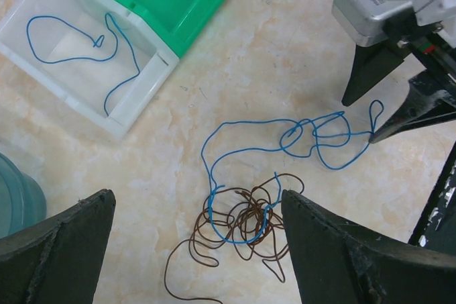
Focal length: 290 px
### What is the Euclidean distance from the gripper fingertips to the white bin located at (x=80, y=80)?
314 millimeters

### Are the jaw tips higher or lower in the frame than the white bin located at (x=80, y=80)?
lower

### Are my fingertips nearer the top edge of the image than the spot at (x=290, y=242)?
yes

